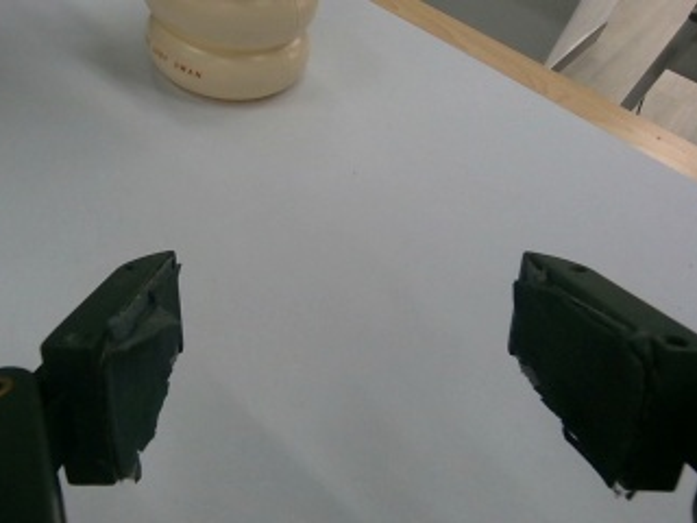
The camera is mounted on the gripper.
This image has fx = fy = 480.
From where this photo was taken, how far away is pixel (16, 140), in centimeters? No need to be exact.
Approximately 23 centimeters.
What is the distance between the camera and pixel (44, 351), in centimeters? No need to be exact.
Pixel (44, 351) sits about 6 centimeters away.
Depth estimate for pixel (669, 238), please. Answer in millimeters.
I'd say 297 millimeters.
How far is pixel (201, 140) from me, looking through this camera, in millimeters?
Its depth is about 258 millimeters.
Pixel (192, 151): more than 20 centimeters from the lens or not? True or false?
true
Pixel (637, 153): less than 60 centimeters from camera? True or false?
true
